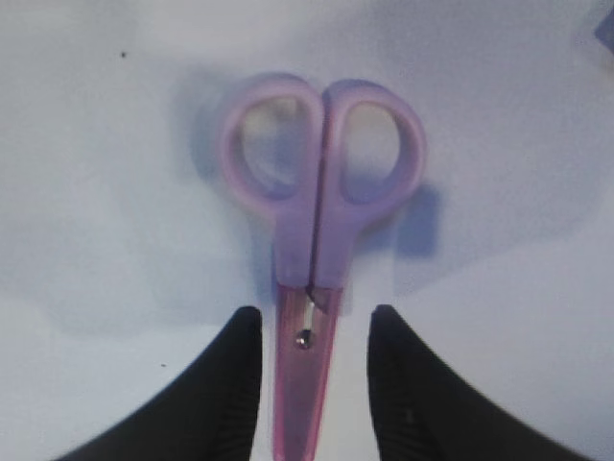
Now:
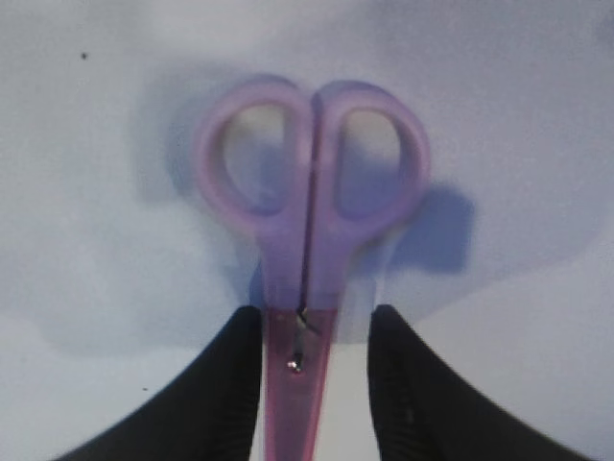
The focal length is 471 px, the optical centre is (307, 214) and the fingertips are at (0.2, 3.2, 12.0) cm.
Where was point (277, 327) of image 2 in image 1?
[286, 305]
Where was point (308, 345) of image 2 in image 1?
[315, 322]
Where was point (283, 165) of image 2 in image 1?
[295, 155]
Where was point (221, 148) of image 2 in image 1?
[240, 139]
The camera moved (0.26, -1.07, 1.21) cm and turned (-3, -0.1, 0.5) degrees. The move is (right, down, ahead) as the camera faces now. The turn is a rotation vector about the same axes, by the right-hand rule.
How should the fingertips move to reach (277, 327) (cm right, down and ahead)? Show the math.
Same point in image 1: (286, 305)
Lens distortion: small
With the camera's turn undone = (286, 305) rotated by (3, 0.1, -0.5) degrees = (288, 280)
Parallax in y = 280 - 327 = -47 px
Pixels from centre = 280 - 214 = 66 px
Depth = (focal length * move down - pixels from centre * move ahead) / parallax = (471 * (-1.07) - 66 * 1.21) / (-47) = (-503.97 - 79.86) / (-47) = -583.83 / (-47) = 12.4 cm
Right of the camera = (x - centre x) * depth / focal length = (277 - 307) * 12.4 / 471 = -0.8 cm
Down from the camera = (y - centre y) * depth / focal length = (327 - 214) * 12.4 / 471 = 3.0 cm
From the fingertips = (right, down, depth) - fingertips = (-0.8, 3.0, 12.4) - (0.2, 3.2, 12.0) = (-1.0, -0.2, 0.4) cm
Between the fingers? yes
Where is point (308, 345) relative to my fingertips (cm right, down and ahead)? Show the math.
Same point in image 1: (315, 322)
Lens distortion: small
With the camera's turn undone = (315, 322) rotated by (3, 0.1, -0.5) degrees = (317, 296)
Parallax in y = 296 - 345 = -49 px
Pixels from centre = 296 - 214 = 82 px
Depth = (focal length * move down - pixels from centre * move ahead) / parallax = (471 * (-1.07) - 82 * 1.21) / (-49) = (-503.97 - 99.22) / (-49) = -603.19 / (-49) = 12.3 cm
Right of the camera = (x - centre x) * depth / focal length = (308 - 307) * 12.3 / 471 = 0.0 cm
Down from the camera = (y - centre y) * depth / focal length = (345 - 214) * 12.3 / 471 = 3.4 cm
From the fingertips = (right, down, depth) - fingertips = (0.0, 3.4, 12.3) - (0.2, 3.2, 12.0) = (-0.2, 0.2, 0.3) cm
Between the fingers? yes
